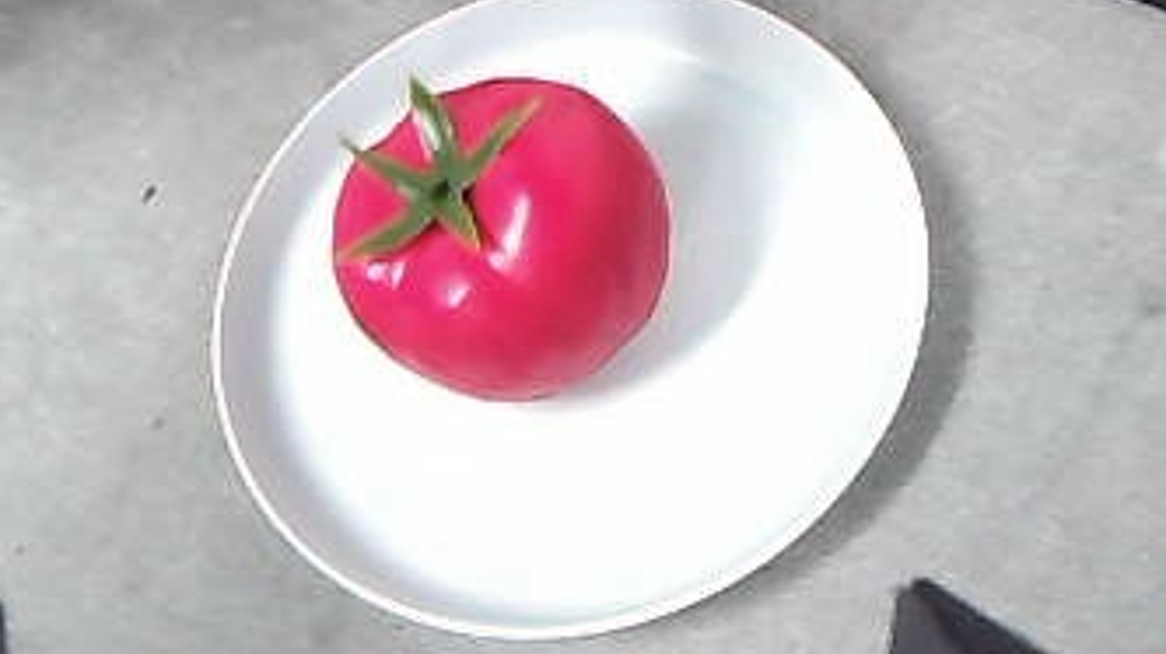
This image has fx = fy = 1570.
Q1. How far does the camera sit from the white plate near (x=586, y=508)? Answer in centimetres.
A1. 38.2 centimetres

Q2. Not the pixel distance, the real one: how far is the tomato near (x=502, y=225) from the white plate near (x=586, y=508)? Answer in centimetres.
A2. 7.8 centimetres

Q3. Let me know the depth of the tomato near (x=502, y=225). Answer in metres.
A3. 0.351 metres

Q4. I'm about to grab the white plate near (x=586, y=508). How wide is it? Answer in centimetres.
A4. 18.3 centimetres

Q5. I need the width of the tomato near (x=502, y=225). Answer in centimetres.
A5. 7.8 centimetres

